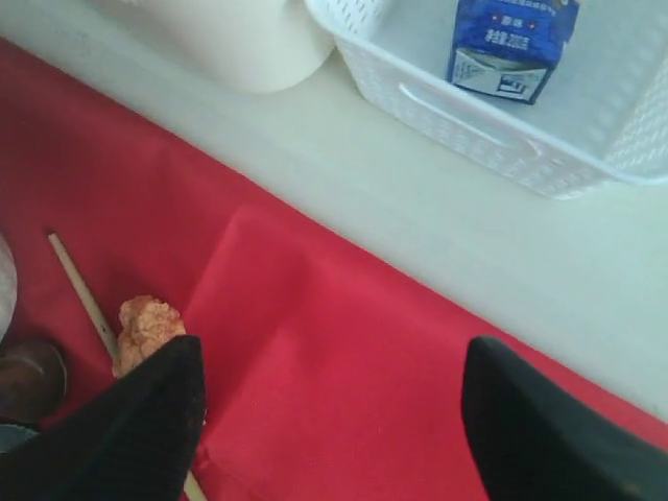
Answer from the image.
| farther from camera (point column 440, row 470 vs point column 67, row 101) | point column 67, row 101 |
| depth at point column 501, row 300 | 249 millimetres |
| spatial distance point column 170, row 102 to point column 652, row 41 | 249 millimetres |
